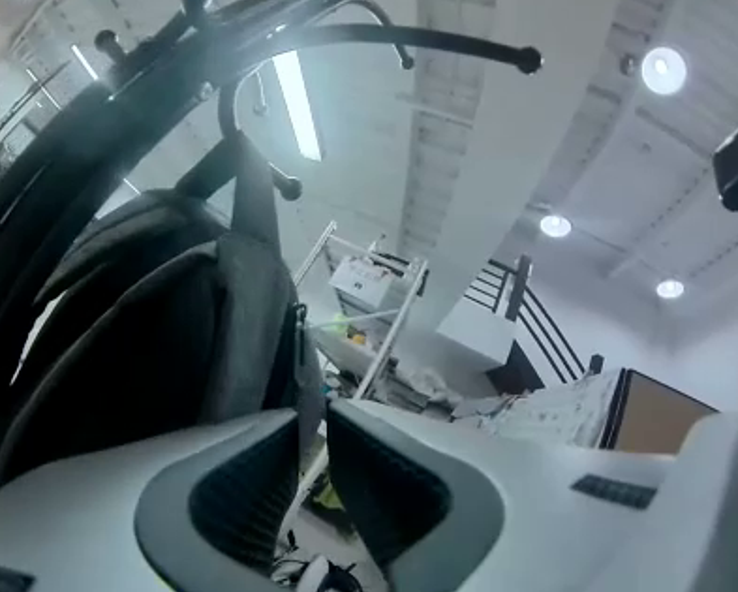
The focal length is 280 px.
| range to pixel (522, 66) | 166 millimeters. |
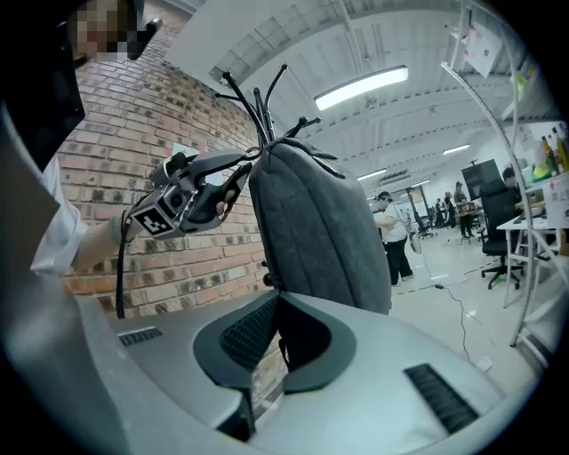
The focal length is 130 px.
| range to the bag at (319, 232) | 150 millimeters. |
